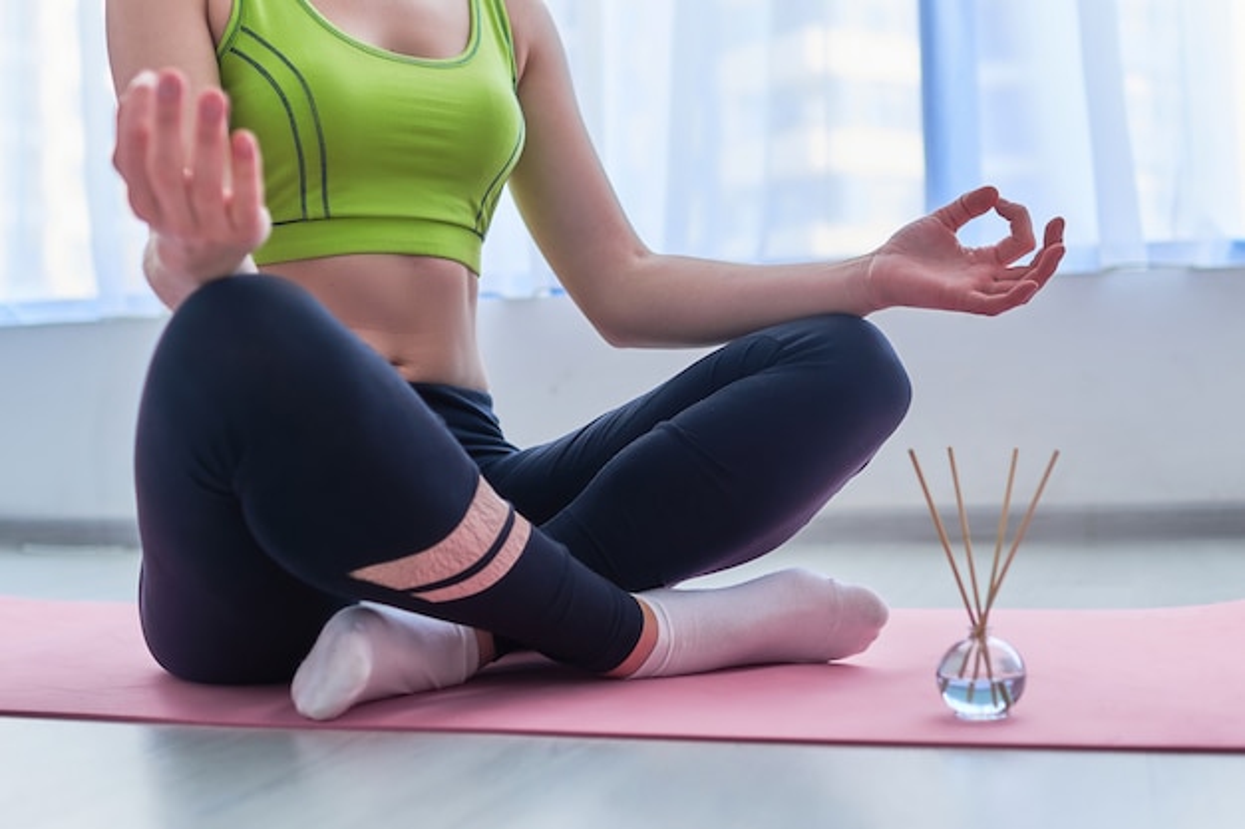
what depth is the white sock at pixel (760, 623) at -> 2.23 m
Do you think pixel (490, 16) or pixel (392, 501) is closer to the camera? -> Pixel (392, 501)
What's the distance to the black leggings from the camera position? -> 1.93 m
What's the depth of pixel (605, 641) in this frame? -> 2.14 m
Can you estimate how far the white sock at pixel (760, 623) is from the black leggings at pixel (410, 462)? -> 0.44 m
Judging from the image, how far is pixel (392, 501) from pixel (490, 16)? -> 0.69 m
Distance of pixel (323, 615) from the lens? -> 2.16 m
